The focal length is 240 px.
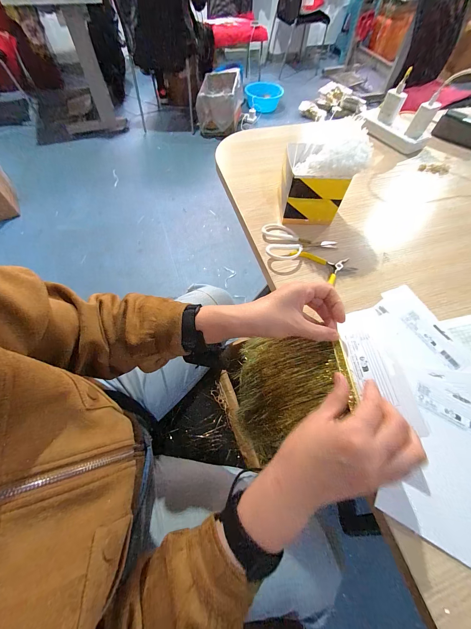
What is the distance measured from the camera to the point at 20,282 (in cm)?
24.7

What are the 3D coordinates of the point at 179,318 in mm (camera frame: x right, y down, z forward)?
(-74, 5, 315)

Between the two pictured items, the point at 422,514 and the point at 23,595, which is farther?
the point at 422,514

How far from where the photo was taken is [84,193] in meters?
1.759

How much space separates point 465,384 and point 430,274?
0.203 metres

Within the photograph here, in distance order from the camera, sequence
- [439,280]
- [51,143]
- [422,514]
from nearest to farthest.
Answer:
1. [422,514]
2. [439,280]
3. [51,143]

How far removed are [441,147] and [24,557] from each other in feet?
3.503

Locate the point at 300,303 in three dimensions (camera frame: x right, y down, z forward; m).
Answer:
(0.081, -0.013, 0.298)

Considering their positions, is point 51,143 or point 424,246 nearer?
point 424,246

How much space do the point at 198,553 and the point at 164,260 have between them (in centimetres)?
142.9

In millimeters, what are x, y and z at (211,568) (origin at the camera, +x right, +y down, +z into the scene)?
(-22, 235, 221)

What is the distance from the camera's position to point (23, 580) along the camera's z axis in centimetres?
16.1

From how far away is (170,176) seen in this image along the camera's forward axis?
5.701 feet

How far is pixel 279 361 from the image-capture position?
34.8 cm

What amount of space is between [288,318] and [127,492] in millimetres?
248

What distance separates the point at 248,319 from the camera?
0.973ft

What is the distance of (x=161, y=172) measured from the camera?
5.783ft

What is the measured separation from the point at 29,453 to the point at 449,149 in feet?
3.443

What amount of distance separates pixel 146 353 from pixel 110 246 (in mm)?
1483

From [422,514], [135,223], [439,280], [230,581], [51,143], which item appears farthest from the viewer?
[51,143]

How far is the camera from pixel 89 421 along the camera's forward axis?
0.229m

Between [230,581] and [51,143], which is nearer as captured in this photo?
[230,581]

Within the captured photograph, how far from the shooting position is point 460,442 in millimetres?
294
